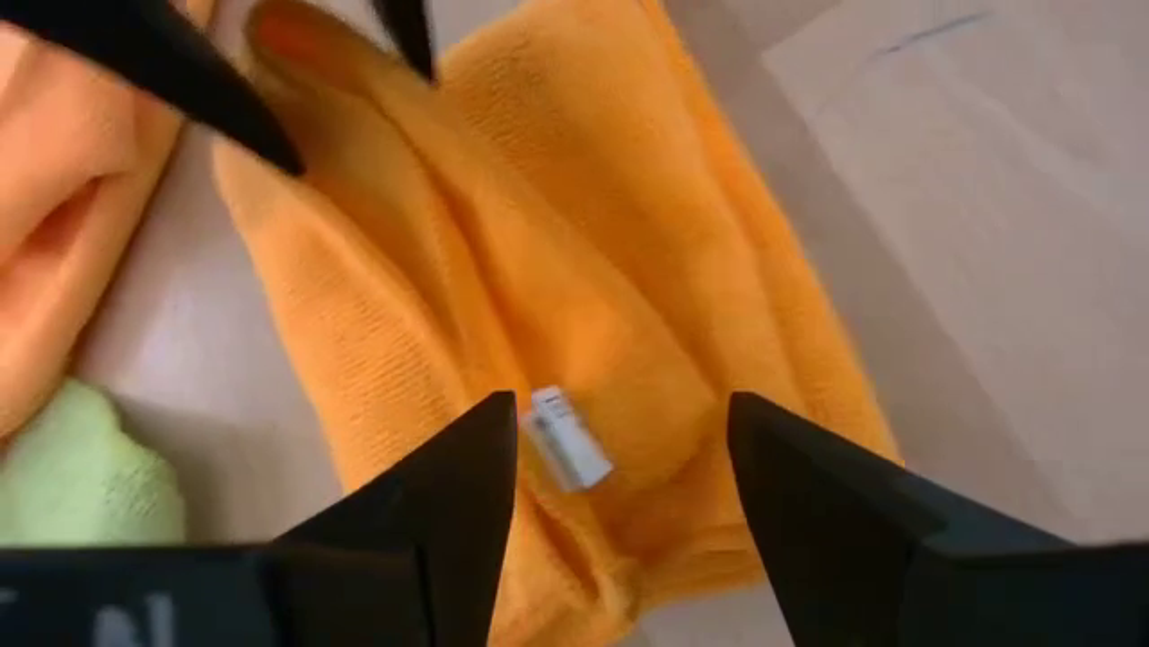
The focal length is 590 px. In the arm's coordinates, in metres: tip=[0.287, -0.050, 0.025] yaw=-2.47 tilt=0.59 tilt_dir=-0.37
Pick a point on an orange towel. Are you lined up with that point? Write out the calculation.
Orange towel: pixel (525, 239)
Where the gripper would land: (642, 425)
Offset right in the image ≈ -0.024 m
Offset up in the image ≈ 0.039 m
Image right, in the arm's axes = (cos(yaw), sin(yaw)) = (cos(-2.47), sin(-2.47)) = (-0.783, -0.622)
Image up, in the arm's axes = (-sin(yaw), cos(yaw)) = (0.622, -0.783)
Move = offset right × image right + offset up × image up = -0.024 × (-0.783, -0.622) + 0.039 × (0.622, -0.783) = (0.043, -0.016) m
Goal = tip + move = (0.287, -0.050) + (0.043, -0.016) = (0.330, -0.066) m
Length of the move = √(0.043² + (-0.016)²) = 0.046 m
Lined up (within 0.02 m)? 0.046 ≥ 0.02, so no
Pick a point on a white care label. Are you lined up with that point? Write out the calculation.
White care label: pixel (564, 441)
Where the gripper would land: (642, 425)
Offset right in the image ≈ -0.015 m
Offset up in the image ≈ -0.003 m
Image right, in the arm's axes = (cos(yaw), sin(yaw)) = (cos(-2.47), sin(-2.47)) = (-0.783, -0.622)
Image up, in the arm's axes = (-sin(yaw), cos(yaw)) = (0.622, -0.783)
Move = offset right × image right + offset up × image up = -0.015 × (-0.783, -0.622) + (-0.003) × (0.622, -0.783) = (0.010, 0.012) m
Goal = tip + move = (0.287, -0.050) + (0.010, 0.012) = (0.297, -0.038) m
Length of the move = √(0.010² + 0.012²) = 0.016 m
Lined up (within 0.02 m)? 0.016 < 0.02, so yes
